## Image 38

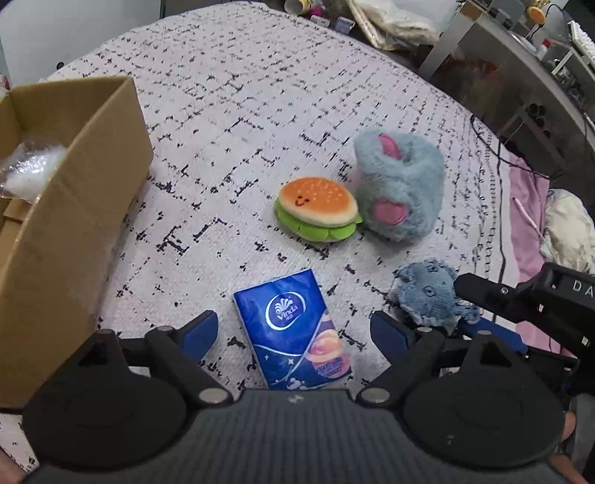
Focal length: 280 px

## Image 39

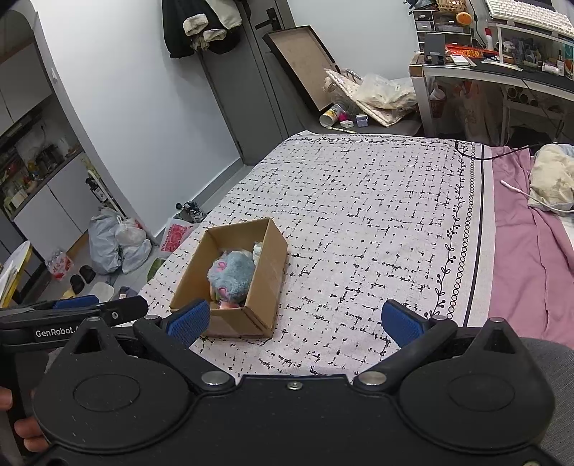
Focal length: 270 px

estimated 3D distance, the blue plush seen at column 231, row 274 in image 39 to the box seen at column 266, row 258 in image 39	6 centimetres
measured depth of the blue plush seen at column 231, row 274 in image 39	42 centimetres
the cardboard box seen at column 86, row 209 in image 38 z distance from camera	12 centimetres
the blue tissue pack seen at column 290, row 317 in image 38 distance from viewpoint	15 centimetres
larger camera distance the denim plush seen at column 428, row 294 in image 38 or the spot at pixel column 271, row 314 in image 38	The denim plush seen at column 428, row 294 in image 38
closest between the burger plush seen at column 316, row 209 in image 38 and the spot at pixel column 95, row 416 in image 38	The spot at pixel column 95, row 416 in image 38
